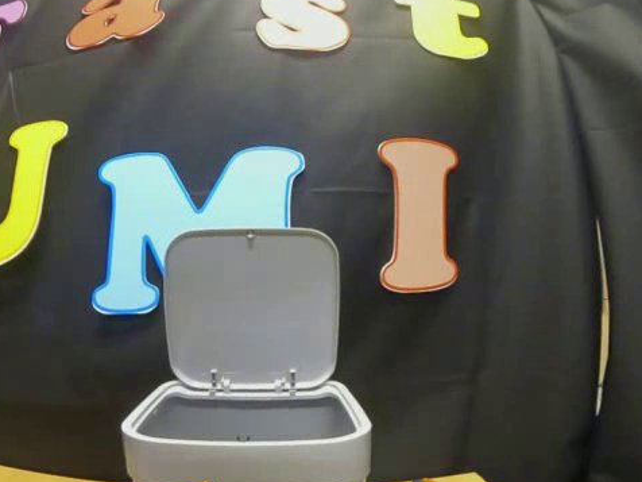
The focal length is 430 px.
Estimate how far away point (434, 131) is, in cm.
69.4
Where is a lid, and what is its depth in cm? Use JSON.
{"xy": [252, 277], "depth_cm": 45.5}
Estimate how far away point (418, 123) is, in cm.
69.1
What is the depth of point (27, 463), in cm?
65.4
